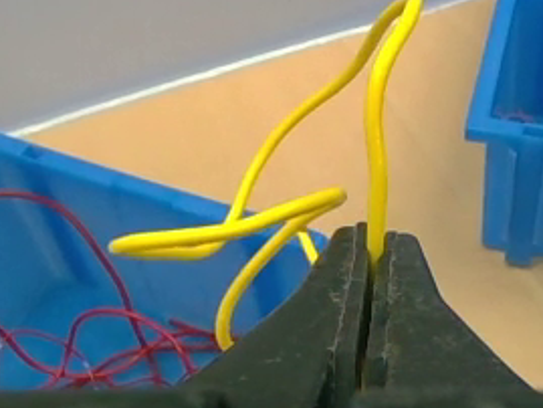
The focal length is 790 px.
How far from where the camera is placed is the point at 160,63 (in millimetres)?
625

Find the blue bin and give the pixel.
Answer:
(61,170)

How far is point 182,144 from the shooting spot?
0.589 metres

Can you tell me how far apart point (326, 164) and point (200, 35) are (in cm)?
15.3

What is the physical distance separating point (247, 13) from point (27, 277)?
0.260 m

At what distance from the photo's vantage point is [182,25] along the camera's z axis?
0.609 m

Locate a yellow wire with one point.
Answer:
(372, 136)

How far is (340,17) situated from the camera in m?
0.649

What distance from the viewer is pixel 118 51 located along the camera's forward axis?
0.607m

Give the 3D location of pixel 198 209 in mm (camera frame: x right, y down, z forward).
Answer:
(-33, 2, 390)

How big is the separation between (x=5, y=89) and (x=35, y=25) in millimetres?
57

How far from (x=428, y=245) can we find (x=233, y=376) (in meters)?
0.423

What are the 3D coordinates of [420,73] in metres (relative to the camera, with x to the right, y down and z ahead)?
(0.117, -0.102, 0.605)

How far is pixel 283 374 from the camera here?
0.083 m

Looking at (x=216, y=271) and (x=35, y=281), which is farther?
(x=35, y=281)

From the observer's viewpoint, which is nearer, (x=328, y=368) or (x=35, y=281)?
(x=328, y=368)

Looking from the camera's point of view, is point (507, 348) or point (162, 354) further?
point (162, 354)

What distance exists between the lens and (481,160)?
536mm

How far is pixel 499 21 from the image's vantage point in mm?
456
